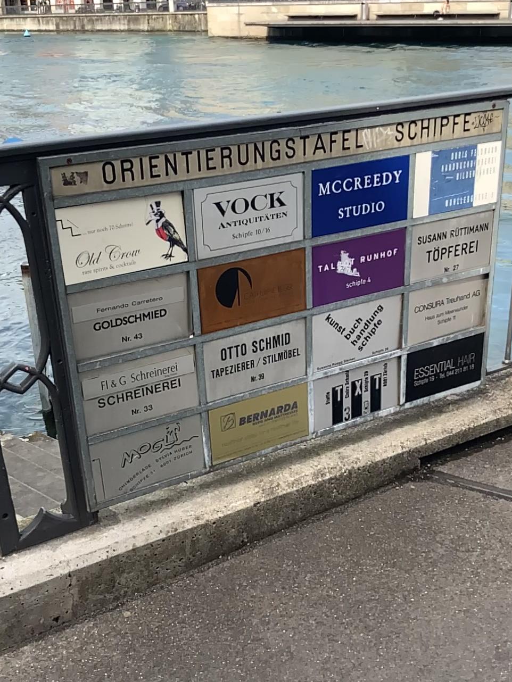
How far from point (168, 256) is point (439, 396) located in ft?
3.74

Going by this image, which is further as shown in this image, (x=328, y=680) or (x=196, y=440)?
(x=196, y=440)

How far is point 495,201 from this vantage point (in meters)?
2.64

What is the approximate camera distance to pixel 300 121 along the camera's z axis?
7.31ft

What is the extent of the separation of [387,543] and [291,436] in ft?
1.37

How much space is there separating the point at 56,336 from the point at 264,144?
711 millimetres

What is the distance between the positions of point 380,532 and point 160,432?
708 millimetres

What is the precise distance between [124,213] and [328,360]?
0.79 m

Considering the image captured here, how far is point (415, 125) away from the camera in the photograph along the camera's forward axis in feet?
7.90

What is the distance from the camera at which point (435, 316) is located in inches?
106

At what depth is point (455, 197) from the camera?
2555mm

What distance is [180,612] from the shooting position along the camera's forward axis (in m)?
2.19

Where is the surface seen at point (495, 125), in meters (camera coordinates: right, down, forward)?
(0.71, -0.64, 2.55)

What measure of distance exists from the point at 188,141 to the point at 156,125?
9 centimetres

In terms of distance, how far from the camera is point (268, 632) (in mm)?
2099

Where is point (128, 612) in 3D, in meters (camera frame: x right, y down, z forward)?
(-0.33, 0.71, 2.20)

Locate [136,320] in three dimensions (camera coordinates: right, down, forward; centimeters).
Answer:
(-30, -5, 215)

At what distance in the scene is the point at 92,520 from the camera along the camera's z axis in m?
2.27

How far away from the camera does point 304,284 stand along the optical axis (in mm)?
2367
